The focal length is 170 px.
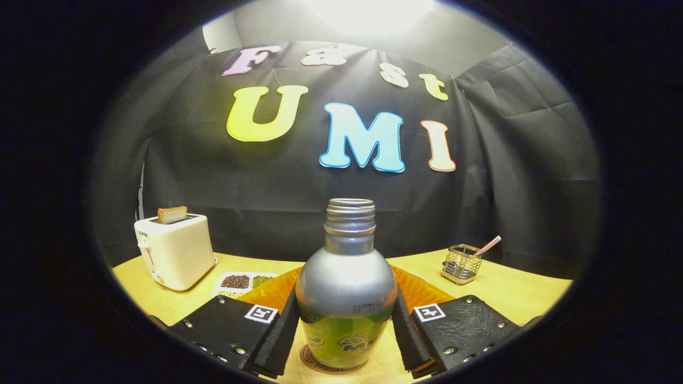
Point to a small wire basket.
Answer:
(461,264)

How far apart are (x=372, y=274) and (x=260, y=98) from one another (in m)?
0.745

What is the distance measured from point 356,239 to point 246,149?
58.3cm

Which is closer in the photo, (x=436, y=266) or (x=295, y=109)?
(x=436, y=266)

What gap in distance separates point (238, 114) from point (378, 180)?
0.608m

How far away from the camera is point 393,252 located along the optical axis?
62.9cm

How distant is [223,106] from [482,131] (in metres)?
1.310

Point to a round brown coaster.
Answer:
(312, 364)

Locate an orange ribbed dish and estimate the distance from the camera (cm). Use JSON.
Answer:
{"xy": [267, 292], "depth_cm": 9.2}

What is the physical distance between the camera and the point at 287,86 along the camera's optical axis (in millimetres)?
539

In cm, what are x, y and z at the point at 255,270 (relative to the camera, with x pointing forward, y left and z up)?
(38.8, 24.8, -22.3)

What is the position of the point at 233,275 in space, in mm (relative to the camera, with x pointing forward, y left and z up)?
(325, 280, -217)

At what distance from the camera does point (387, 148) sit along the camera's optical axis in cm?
62.7

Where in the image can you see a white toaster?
(173,250)

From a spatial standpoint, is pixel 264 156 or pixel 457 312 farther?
pixel 264 156

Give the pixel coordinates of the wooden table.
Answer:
(512,291)

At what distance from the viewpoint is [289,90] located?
54.0 centimetres

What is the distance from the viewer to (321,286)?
8.5cm

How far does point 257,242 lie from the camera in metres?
0.515

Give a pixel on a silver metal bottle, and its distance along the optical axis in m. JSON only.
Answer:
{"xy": [347, 288], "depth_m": 0.082}

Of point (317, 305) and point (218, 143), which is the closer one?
point (317, 305)

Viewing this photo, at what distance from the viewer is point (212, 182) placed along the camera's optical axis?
1.564 ft

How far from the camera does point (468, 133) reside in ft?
2.430
